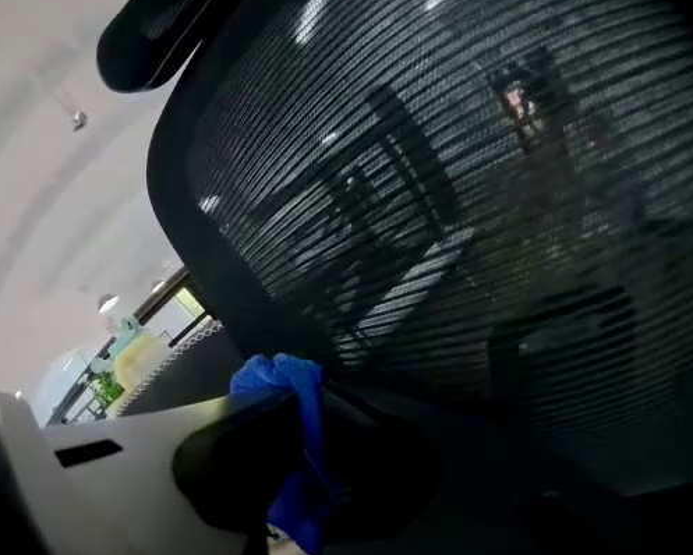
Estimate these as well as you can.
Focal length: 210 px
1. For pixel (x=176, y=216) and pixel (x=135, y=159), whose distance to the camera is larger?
Pixel (x=135, y=159) is the more distant one.
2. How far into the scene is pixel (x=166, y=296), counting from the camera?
I'd estimate 73 cm.
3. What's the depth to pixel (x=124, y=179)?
212 cm.
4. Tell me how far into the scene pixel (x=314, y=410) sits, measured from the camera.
Roughly 9 cm.
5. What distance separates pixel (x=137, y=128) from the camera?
I'd estimate 174 cm.
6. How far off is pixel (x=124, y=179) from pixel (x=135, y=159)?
About 40 cm, straight-line.
